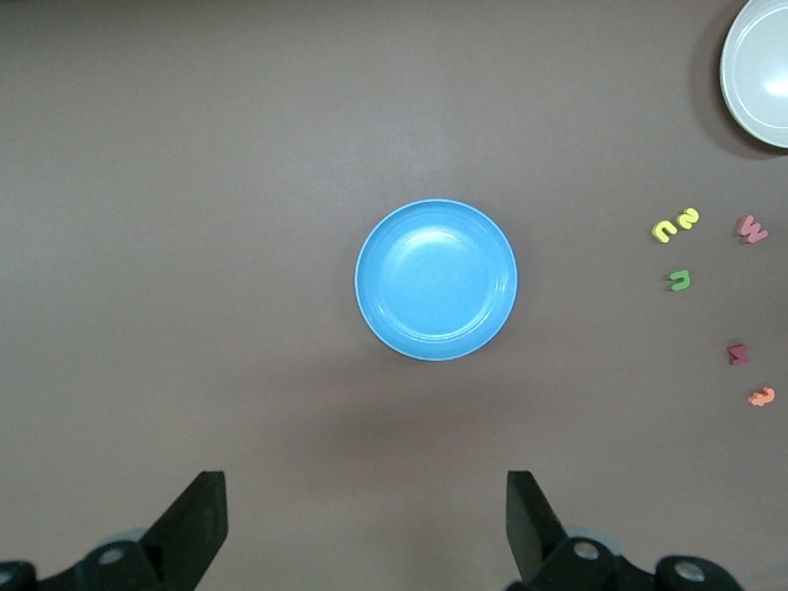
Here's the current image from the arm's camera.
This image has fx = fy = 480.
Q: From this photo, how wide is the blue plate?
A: 7.9 inches
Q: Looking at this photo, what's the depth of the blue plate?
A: 23.6 inches
